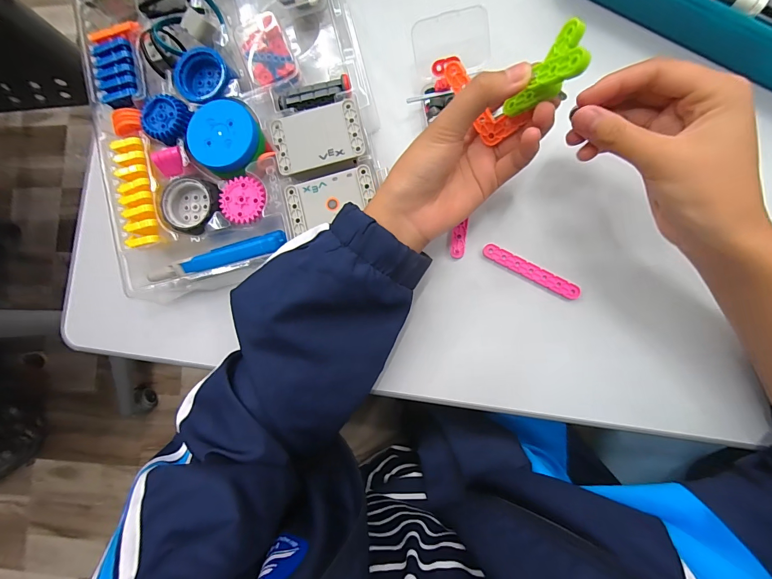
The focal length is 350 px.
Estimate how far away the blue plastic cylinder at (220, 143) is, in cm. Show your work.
Edge pixels: (225, 97), (225, 178)
True size: about 7.1 cm
Size in pixels = 178 - 97 = 81 px
Depth = focal length * true size / size in pixels = 350 * 7.1 / 81 = 30.7 cm
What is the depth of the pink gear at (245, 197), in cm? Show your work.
Edge pixels: (242, 176), (242, 225)
True size: about 4.2 cm
Size in pixels = 225 - 176 = 49 px
Depth = focal length * true size / size in pixels = 350 * 4.2 / 49 = 30.0 cm
